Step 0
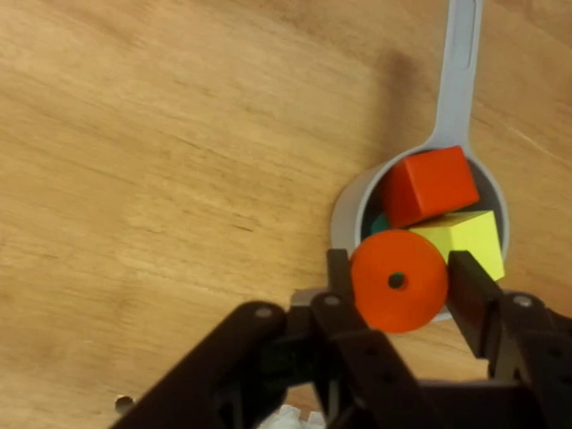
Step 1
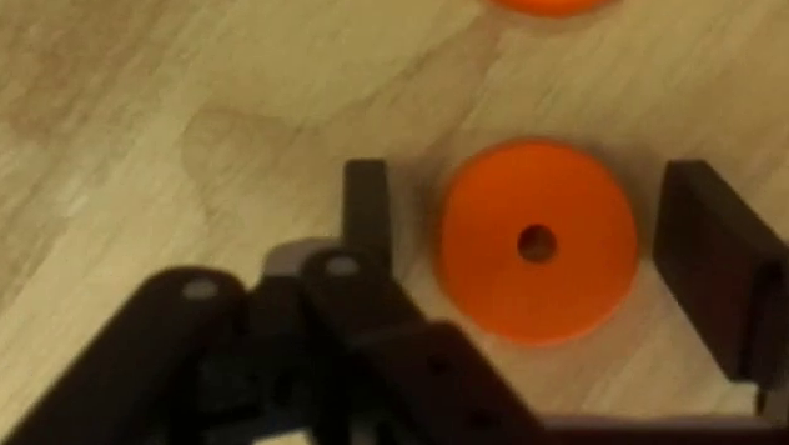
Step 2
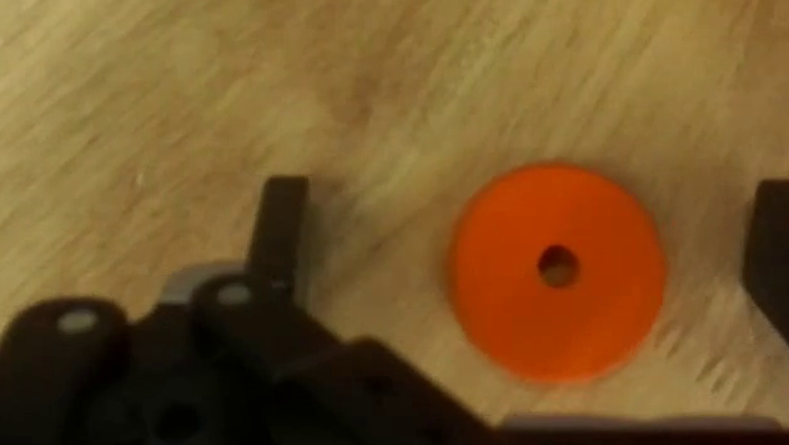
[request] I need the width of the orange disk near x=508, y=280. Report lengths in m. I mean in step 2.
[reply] 0.037m
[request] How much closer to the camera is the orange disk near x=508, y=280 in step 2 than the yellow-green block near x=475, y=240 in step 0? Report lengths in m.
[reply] 0.066m
